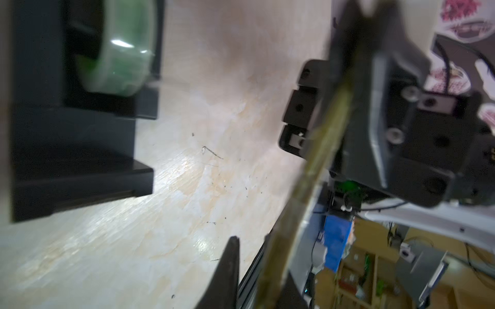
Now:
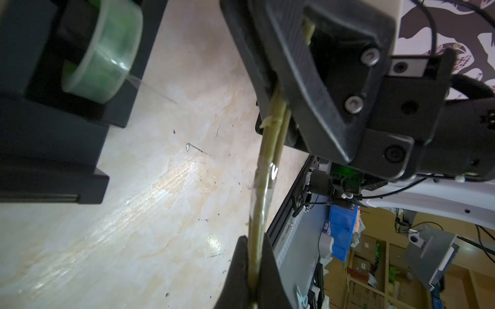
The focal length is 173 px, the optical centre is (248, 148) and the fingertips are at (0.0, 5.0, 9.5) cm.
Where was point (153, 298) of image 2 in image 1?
[159, 299]
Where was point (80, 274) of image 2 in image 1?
[97, 271]
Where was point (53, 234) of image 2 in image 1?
[76, 229]
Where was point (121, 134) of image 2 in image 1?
[146, 133]
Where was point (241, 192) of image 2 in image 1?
[247, 197]
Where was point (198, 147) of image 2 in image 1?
[213, 150]
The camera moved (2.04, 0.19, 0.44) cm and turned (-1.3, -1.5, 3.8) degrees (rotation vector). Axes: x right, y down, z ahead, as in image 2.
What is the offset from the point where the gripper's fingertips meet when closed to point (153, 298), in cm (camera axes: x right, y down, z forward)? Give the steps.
Match in image 1: (159, 299)
Lens distortion: small
With the camera's turn undone = (159, 299) rotated by (1.3, 1.5, -3.8) degrees = (176, 296)
Parallax in x = 176 - 153 = 23 px
Pixels from centre = 176 - 248 = -72 px
Depth = (focal length · move right - pixels from centre · move ahead) / parallax = (173 · 2.04 - (-72) · 0.44) / 23 = (352.92 - (-31.68)) / 23 = 384.6 / 23 = 16.7 cm
Right of the camera ≈ -9.3 cm
Down from the camera ≈ 13.6 cm
Offset = (right, down, depth) - fingertips = (-9.3, 13.6, 16.7) - (0.0, 5.0, 9.5) = (-9.3, 8.6, 7.2) cm
Is that point where the fingertips would close? no
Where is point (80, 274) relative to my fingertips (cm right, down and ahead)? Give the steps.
Match in image 1: (97, 271)
Lens distortion: small
With the camera's turn undone = (97, 271) rotated by (1.3, 1.5, -3.8) degrees = (115, 272)
Parallax in x = 115 - 80 = 35 px
Pixels from centre = 115 - 248 = -133 px
Depth = (focal length · move right - pixels from centre · move ahead) / parallax = (173 · 2.04 - (-133) · 0.44) / 35 = (352.92 - (-58.52)) / 35 = 411.44 / 35 = 11.8 cm
Right of the camera ≈ -11.5 cm
Down from the camera ≈ 8.1 cm
Offset = (right, down, depth) - fingertips = (-11.5, 8.1, 11.8) - (0.0, 5.0, 9.5) = (-11.5, 3.1, 2.3) cm
Is that point where the fingertips would close? no
